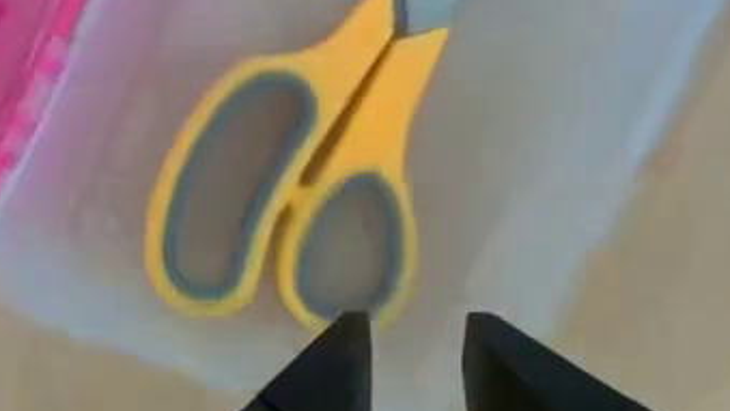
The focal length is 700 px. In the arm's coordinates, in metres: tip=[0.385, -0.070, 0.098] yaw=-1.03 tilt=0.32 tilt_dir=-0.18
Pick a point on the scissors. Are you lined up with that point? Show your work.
Scissors: at (356, 78)
Where the gripper would land: (321, 268)
Offset right in the picture ≈ 0.009 m
Offset up in the picture ≈ 0.053 m
Picture right, in the arm's axes = (cos(yaw), sin(yaw)) = (cos(-1.03), sin(-1.03)) = (0.515, -0.857)
Picture up, in the arm's axes = (-sin(yaw), cos(yaw)) = (0.857, 0.515)
Move = offset right × picture right + offset up × picture up = 0.009 × (0.515, -0.857) + 0.053 × (0.857, 0.515) = (0.050, 0.020) m
Target = tip + move = (0.385, -0.070) + (0.050, 0.020) = (0.435, -0.050) m
Length of the move = √(0.050² + 0.020²) = 0.054 m
Lined up (within 0.02 m)? 0.054 ≥ 0.02, so no
